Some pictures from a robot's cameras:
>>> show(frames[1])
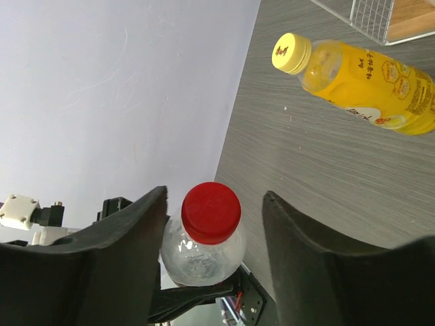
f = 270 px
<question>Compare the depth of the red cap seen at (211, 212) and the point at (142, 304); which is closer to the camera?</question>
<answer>In the comparison between the red cap seen at (211, 212) and the point at (142, 304), the closer to the camera is the point at (142, 304).</answer>
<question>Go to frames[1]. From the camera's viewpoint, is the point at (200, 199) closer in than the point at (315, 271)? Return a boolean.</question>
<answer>False</answer>
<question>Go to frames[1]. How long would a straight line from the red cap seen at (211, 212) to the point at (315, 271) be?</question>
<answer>The distance separating the red cap seen at (211, 212) and the point at (315, 271) is roughly 72 mm.</answer>
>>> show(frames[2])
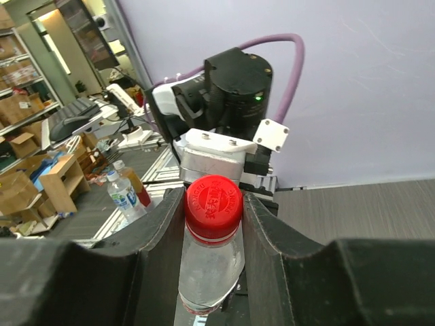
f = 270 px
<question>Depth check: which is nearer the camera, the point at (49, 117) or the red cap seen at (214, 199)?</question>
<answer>Between the red cap seen at (214, 199) and the point at (49, 117), the nearer to the camera turns out to be the red cap seen at (214, 199).</answer>
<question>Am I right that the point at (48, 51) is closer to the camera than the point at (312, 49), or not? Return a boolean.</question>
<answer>False</answer>
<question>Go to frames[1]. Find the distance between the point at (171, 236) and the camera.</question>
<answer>The distance between the lens and the point at (171, 236) is 179 mm.</answer>
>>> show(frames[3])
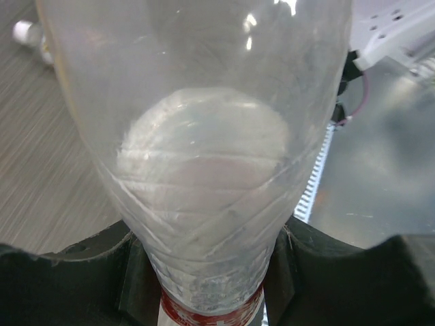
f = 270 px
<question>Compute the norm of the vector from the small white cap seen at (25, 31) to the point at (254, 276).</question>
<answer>The estimated distance from the point at (254, 276) to the small white cap seen at (25, 31) is 484 mm.</answer>
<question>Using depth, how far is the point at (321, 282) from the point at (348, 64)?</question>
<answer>distance from the point at (321, 282) to the point at (348, 64) is roughly 427 mm</answer>
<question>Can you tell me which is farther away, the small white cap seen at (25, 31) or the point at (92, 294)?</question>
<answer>From the camera's viewpoint, the farther of the small white cap seen at (25, 31) and the point at (92, 294) is the small white cap seen at (25, 31).</answer>
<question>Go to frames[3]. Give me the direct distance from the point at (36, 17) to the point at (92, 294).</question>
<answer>Between the point at (36, 17) and the point at (92, 294), the distance is 552 mm.</answer>
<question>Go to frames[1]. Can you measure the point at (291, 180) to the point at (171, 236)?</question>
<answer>The Euclidean distance from the point at (291, 180) to the point at (171, 236) measures 359 mm.</answer>
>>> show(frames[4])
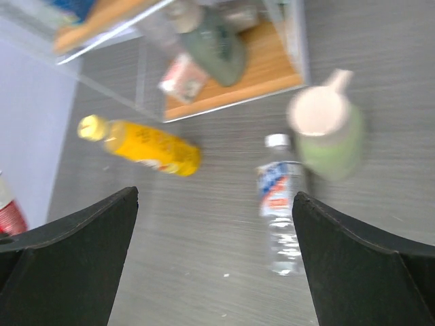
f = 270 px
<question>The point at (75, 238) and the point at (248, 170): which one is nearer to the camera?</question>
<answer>Depth-wise, of the point at (75, 238) and the point at (248, 170), the nearer is the point at (75, 238).</answer>
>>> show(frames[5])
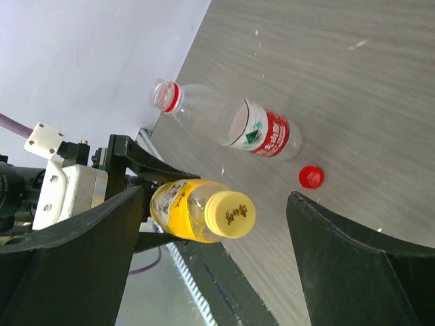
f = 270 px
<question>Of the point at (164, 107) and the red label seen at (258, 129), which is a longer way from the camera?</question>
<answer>In terms of distance to the camera, between the point at (164, 107) and the red label seen at (258, 129) the larger belongs to the red label seen at (258, 129).</answer>
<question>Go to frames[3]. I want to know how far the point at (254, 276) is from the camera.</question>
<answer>The estimated depth of the point at (254, 276) from the camera is 70 mm.</answer>
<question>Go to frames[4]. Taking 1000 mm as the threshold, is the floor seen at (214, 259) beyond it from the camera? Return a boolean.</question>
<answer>False</answer>
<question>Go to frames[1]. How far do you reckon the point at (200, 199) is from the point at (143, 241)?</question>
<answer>The real-world distance between the point at (200, 199) and the point at (143, 241) is approximately 41 mm.</answer>
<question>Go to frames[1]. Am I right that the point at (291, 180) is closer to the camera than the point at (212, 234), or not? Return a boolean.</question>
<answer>False</answer>
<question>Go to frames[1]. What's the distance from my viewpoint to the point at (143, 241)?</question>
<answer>The camera's distance to the point at (143, 241) comes out to 102 mm.</answer>
